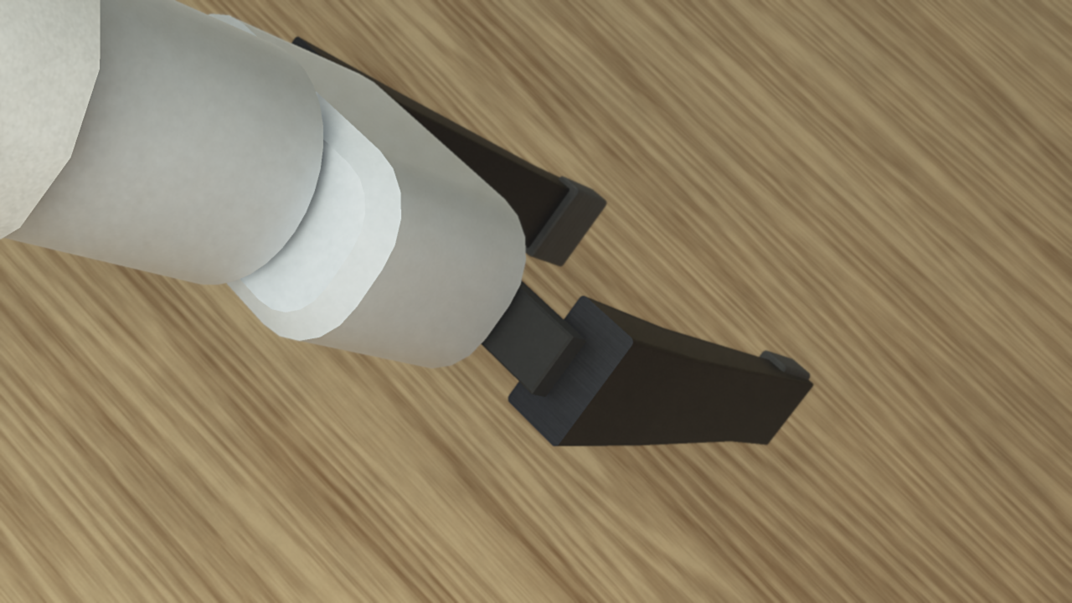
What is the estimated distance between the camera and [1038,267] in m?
0.622

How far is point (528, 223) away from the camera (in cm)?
42.6

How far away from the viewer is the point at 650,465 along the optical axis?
522 millimetres

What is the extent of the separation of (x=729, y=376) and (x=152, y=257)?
5.60 inches

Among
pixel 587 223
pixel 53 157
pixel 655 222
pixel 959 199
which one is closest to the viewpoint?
pixel 53 157

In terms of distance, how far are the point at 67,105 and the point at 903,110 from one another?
490mm

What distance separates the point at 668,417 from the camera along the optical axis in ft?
1.096

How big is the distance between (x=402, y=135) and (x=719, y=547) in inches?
10.21

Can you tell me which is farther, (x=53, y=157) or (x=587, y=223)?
(x=587, y=223)

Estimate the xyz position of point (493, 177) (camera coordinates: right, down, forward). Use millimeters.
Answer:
(-11, -32, 405)

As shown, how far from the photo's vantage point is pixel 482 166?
0.400 m

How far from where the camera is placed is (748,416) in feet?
1.242

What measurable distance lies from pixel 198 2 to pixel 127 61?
14.18 inches

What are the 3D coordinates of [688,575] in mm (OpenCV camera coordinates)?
(49, 89, 503)

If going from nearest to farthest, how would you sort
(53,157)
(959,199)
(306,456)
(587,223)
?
(53,157)
(587,223)
(306,456)
(959,199)

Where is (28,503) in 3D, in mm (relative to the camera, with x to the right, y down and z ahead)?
(-149, 59, 456)

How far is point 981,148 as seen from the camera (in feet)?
2.135

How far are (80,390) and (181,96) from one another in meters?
0.262

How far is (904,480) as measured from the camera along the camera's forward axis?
548 millimetres

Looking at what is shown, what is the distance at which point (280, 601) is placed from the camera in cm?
46.1

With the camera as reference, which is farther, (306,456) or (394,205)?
(306,456)

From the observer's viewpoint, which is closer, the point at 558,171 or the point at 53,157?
the point at 53,157

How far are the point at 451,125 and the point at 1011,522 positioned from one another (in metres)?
0.276
